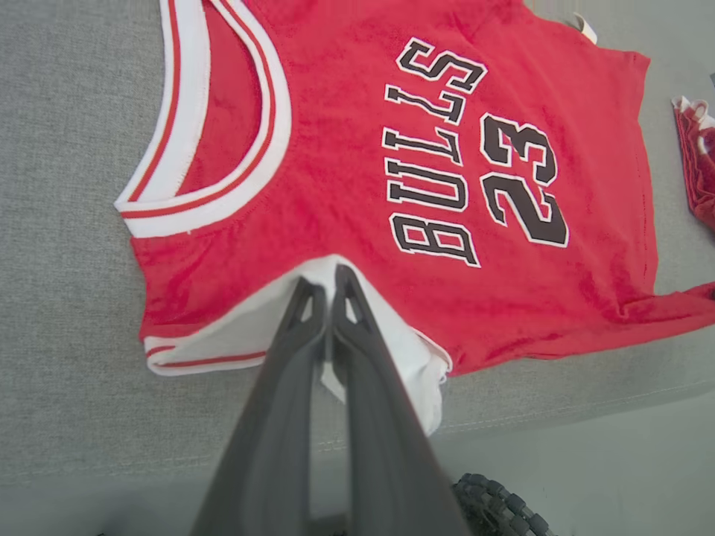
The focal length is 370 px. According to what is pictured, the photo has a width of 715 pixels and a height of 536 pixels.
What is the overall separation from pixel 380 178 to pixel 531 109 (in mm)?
160

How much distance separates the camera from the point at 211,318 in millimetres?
180

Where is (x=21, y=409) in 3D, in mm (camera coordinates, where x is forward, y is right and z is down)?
(150, -156, 67)

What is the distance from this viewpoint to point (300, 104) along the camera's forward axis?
0.691ft

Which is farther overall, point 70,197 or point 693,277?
point 693,277

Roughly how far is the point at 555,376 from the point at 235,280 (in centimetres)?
27.0

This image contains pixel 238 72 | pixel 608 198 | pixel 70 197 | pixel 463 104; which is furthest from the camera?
pixel 608 198

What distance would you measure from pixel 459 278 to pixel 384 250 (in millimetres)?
58

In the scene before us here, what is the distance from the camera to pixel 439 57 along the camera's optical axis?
0.841ft

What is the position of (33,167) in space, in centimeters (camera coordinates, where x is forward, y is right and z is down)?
(15.1, -15.3, -4.8)

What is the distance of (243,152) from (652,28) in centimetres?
58.7

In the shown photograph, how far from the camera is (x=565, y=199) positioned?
305 mm

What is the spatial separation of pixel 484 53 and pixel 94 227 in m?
0.295

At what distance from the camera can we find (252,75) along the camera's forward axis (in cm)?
20.1

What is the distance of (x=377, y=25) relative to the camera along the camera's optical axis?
0.774 feet

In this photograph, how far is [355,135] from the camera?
0.224 m

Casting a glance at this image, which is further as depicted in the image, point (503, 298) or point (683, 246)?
point (683, 246)

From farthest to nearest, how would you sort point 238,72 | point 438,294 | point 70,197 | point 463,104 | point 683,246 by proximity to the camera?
1. point 683,246
2. point 463,104
3. point 438,294
4. point 238,72
5. point 70,197

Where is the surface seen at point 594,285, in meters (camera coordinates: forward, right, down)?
(0.305, 0.187, 0.014)

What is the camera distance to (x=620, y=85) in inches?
14.27

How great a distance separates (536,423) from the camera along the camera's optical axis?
317 millimetres

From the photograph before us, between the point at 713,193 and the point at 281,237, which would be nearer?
the point at 281,237

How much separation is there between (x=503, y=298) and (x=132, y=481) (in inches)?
9.82
